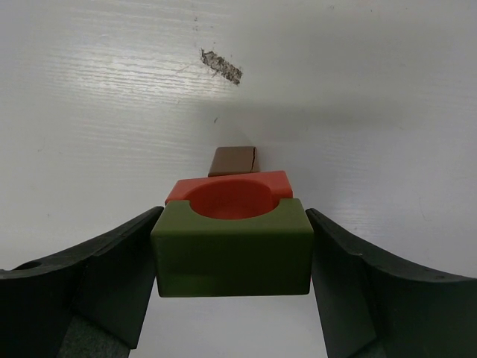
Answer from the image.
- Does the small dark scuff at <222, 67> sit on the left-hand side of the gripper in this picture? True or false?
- True.
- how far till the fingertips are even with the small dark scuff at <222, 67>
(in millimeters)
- 103 millimeters.
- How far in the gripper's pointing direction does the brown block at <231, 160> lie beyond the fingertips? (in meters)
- 0.044 meters.
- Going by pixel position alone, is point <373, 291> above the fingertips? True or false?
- False.
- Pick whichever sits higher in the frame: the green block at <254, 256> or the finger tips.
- The finger tips.
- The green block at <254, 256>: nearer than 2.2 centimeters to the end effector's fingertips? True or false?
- False.
